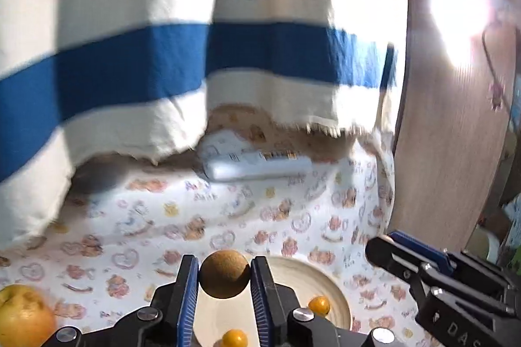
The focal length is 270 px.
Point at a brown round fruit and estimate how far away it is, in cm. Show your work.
Position in the image: (223, 277)
Edges: (224, 250), (224, 298)
Size in pixels = 298 - 250 = 48 px
Actual size ~ 2.2 cm
Distance = focal length * actual size / size in pixels = 270 * 2.2 / 48 = 12.4 cm
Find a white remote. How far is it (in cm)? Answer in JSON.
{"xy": [257, 165], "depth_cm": 32.3}
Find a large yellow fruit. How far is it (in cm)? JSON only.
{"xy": [19, 319], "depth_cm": 20.1}
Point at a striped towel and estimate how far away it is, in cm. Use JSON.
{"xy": [38, 38], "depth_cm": 13.9}
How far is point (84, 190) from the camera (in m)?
0.276
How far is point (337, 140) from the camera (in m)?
0.391
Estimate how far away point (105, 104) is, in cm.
20.9
